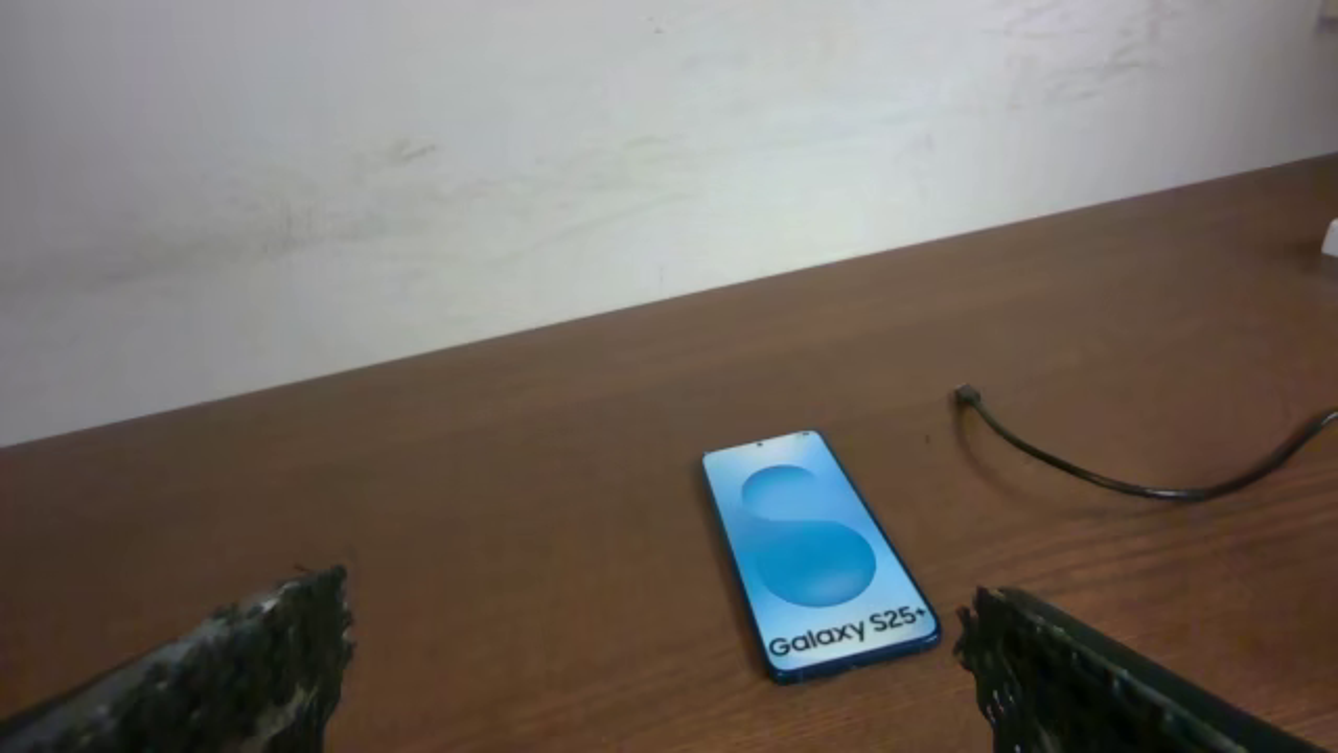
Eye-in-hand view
Jaw opening for the phone near <839, 605> in cm?
About 7.4 cm

camera to the phone near <839, 605> distance pls
Give it in cm.
About 30.1 cm

